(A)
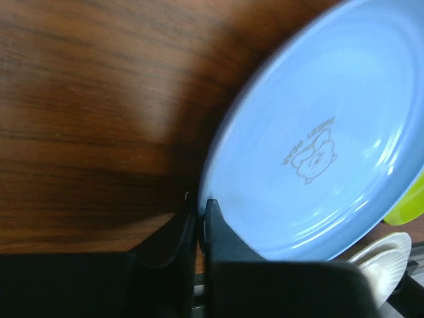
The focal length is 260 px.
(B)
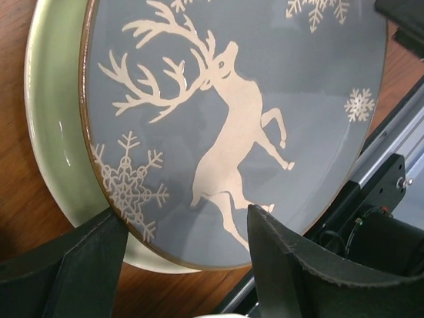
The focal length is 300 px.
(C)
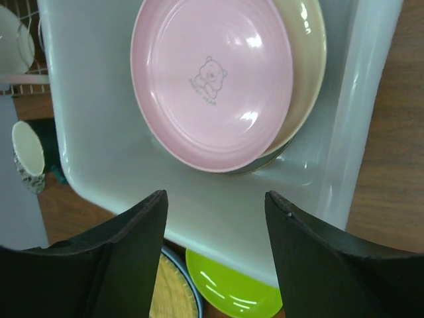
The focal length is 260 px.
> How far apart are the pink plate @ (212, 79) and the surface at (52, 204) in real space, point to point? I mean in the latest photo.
567 millimeters
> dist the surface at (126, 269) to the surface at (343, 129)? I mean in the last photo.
132 millimeters
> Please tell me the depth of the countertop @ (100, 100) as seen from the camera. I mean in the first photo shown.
102 millimeters
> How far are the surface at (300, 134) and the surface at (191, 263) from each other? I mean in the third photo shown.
250 millimeters
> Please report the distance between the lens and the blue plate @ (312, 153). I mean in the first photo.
172 millimeters
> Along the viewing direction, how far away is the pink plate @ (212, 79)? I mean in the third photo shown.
277 millimeters
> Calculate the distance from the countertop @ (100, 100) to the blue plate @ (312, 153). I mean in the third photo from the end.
132 millimeters
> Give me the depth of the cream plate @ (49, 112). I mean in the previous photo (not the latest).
114 millimeters
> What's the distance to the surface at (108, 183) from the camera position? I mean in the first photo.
122 millimeters
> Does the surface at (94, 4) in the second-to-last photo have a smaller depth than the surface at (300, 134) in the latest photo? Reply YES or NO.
YES
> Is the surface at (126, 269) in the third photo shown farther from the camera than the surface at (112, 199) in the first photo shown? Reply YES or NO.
NO
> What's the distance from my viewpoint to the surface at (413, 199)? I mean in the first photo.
298 millimeters
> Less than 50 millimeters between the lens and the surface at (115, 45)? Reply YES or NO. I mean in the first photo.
NO
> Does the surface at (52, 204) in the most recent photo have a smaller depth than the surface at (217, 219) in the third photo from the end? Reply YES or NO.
NO
